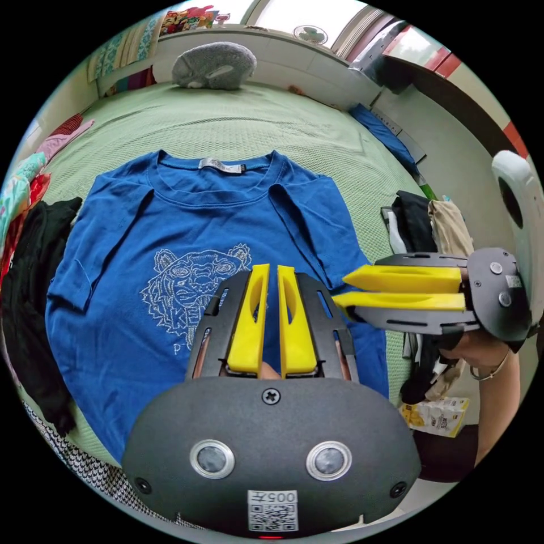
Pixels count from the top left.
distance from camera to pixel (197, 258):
7.5in
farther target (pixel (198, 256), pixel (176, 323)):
Pixel (198, 256)
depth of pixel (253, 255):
8.6in
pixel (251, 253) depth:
8.6in
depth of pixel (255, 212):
9.4in
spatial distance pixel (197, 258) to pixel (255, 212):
4.5in
